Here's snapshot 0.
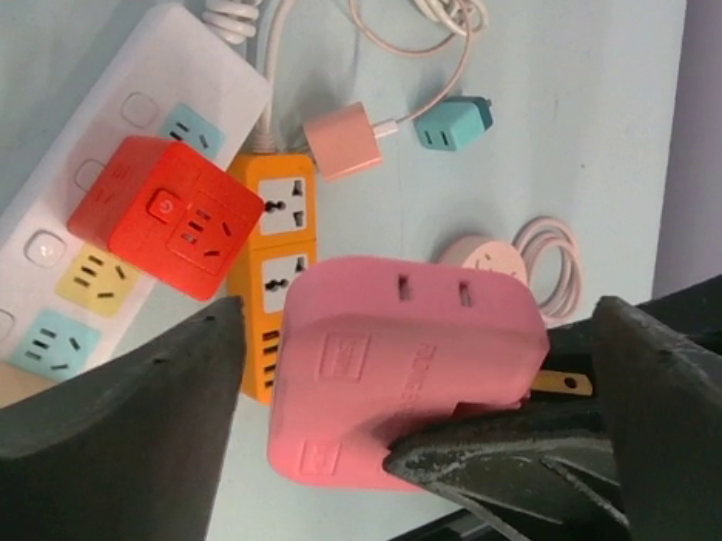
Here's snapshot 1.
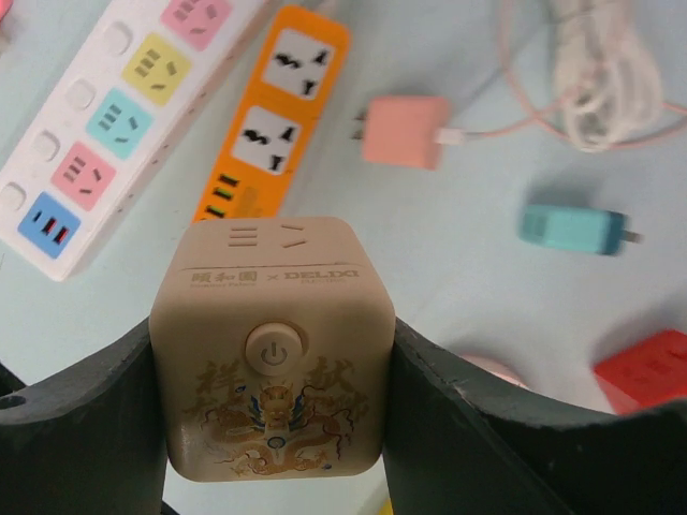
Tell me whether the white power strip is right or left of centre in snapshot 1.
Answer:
Left
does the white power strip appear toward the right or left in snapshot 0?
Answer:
Left
